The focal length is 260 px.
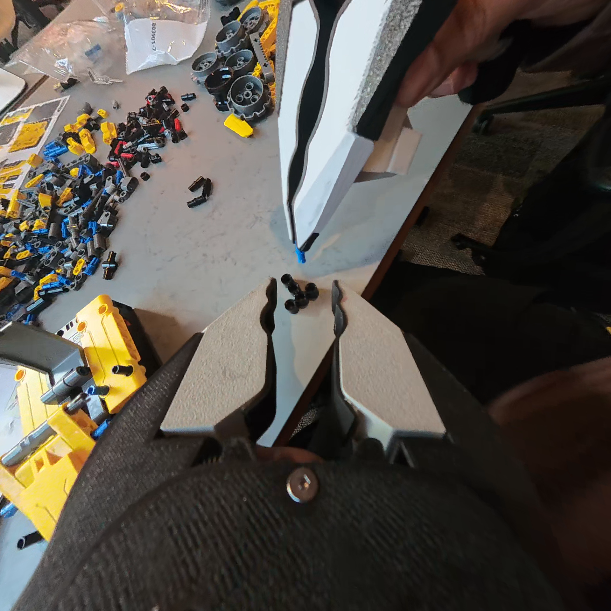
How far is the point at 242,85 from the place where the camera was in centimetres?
23.1

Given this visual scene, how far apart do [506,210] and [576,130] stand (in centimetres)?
38.4

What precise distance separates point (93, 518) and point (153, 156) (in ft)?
0.95

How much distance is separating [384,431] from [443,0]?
120mm

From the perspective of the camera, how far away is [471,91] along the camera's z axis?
5.83 inches

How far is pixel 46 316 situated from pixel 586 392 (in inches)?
14.68

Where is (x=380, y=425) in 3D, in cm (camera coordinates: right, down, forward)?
(1.9, 3.0, 6.4)

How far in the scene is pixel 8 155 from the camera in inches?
13.07

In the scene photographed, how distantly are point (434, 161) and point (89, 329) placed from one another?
0.25m

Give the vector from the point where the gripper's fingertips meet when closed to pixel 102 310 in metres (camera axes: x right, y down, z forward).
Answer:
(-0.128, 0.018, 0.010)

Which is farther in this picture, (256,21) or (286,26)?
(256,21)

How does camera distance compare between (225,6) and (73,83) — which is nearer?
(225,6)

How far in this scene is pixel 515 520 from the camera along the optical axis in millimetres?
48

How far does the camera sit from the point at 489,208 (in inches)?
33.74

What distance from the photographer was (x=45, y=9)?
2.36m

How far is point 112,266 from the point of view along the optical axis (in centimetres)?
21.2

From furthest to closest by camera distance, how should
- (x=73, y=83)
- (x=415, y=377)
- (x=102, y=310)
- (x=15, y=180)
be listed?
(x=73, y=83) > (x=15, y=180) > (x=102, y=310) > (x=415, y=377)

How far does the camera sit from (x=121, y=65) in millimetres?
335

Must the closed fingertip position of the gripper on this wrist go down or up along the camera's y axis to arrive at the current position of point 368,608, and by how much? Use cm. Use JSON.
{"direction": "down", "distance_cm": 5.9}

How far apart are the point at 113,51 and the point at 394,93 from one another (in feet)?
1.41

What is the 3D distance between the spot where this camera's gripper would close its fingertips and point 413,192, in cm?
9.7

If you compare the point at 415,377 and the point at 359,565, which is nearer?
the point at 359,565

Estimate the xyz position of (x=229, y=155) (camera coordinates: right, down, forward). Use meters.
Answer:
(-0.068, -0.134, 0.229)

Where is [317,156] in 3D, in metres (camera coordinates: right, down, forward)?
(0.005, -0.066, 0.113)

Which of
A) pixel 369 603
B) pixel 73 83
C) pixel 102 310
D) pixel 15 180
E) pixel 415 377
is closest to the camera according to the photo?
pixel 369 603

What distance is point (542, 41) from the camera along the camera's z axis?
128 millimetres

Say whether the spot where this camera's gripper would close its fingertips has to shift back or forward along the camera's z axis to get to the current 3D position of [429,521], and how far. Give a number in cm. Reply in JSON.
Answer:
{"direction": "back", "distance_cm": 10.7}
